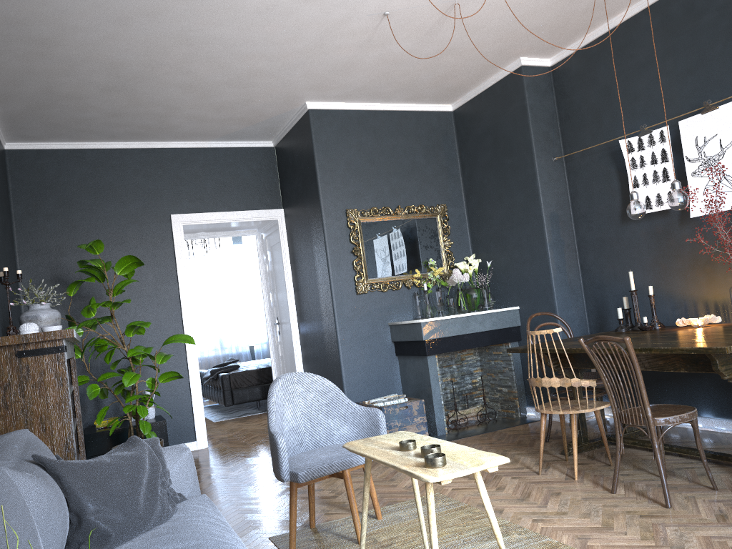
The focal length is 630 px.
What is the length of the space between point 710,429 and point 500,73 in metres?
3.26

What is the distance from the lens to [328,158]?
5672 millimetres

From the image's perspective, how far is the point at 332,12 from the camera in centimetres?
403

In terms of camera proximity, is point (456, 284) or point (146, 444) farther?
point (456, 284)

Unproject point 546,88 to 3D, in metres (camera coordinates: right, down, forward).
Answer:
(1.52, -1.64, 5.32)

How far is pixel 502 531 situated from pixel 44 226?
15.8ft

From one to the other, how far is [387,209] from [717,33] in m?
2.89

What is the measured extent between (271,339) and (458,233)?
2.62 m

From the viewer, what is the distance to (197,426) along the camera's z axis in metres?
6.06

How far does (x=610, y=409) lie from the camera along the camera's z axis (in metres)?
5.09

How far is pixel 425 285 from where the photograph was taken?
573 centimetres

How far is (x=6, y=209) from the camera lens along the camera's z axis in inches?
211

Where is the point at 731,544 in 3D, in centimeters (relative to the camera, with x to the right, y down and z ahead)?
(142, 101, 246)

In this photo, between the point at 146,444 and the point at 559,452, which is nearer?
the point at 146,444

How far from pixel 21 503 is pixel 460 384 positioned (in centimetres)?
476

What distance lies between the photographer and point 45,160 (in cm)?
579

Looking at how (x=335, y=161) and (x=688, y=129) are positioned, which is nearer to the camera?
(x=688, y=129)

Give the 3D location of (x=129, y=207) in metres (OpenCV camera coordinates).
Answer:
(-2.25, -0.73, 6.04)

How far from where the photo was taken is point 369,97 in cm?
570

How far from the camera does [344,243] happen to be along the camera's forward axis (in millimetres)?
5653

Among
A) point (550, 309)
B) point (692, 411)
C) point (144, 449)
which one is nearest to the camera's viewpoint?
point (144, 449)

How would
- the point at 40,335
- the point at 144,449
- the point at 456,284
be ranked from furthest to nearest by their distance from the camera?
the point at 456,284
the point at 40,335
the point at 144,449

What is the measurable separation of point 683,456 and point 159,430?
404cm
